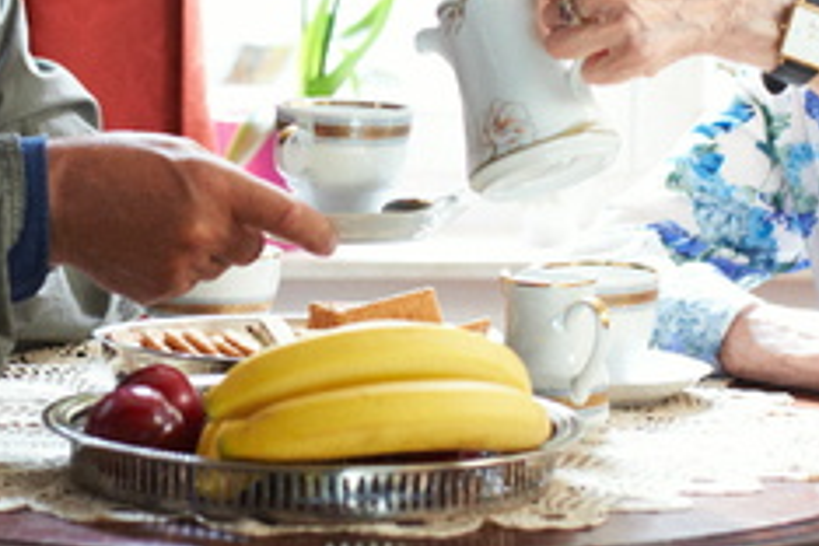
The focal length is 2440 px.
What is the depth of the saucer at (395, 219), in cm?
187.2
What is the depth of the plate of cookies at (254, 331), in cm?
182.4
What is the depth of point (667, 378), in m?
1.82
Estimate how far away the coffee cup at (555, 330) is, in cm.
173.3
